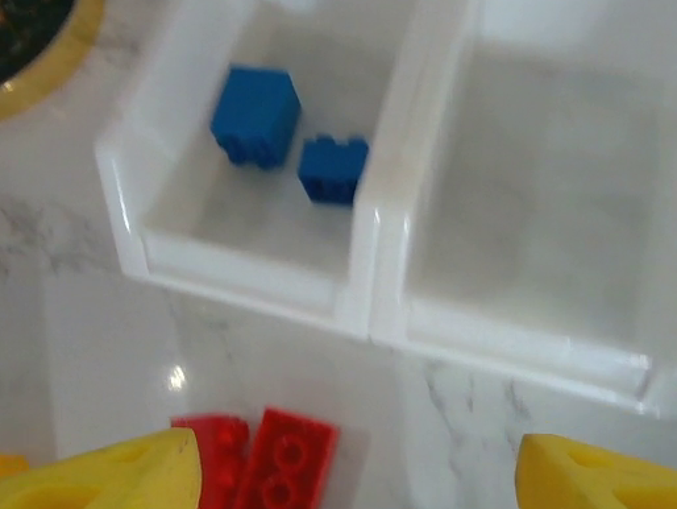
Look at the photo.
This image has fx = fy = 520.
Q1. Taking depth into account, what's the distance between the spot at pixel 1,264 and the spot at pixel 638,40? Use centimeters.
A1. 35.1 cm

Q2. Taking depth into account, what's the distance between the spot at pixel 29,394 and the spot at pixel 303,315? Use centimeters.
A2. 15.6 cm

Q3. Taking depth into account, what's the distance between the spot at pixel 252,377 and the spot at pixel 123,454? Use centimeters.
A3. 17.2 cm

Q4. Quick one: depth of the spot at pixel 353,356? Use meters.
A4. 0.245 m

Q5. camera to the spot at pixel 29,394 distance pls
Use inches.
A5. 10.5 in

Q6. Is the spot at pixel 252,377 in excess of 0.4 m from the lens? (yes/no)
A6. No

